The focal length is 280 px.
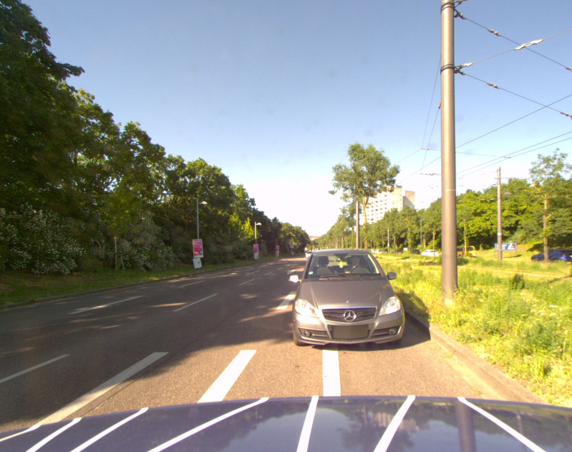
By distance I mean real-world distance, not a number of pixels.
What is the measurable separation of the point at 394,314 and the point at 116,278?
18.1m

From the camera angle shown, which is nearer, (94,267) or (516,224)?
(94,267)

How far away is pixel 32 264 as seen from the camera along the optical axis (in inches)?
618

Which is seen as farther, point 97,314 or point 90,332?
point 97,314

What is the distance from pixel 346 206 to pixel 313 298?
95.4ft

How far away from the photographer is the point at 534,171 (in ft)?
59.3

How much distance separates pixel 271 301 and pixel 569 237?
4677 centimetres

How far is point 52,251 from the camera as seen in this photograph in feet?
51.2

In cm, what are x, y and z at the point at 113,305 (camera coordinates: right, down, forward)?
(-590, 281, 1032)

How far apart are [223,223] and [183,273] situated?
8.53 metres

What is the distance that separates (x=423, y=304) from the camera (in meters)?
5.94

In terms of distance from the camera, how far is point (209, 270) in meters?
26.2

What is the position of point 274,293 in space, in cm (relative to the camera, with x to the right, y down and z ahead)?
(-42, 277, 1155)

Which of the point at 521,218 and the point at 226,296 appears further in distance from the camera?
the point at 521,218

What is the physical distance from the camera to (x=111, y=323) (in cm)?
751

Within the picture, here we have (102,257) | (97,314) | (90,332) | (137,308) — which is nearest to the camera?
(90,332)

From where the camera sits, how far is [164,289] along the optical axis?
48.1 ft

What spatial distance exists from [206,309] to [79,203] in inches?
632

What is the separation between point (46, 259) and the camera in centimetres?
1572

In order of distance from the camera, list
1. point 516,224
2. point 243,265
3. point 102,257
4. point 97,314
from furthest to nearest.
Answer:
1. point 516,224
2. point 243,265
3. point 102,257
4. point 97,314

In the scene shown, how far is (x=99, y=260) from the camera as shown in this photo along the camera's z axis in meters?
21.0

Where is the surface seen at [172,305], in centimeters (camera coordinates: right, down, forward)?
(-370, 268, 965)

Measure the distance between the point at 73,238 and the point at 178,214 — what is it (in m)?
12.0
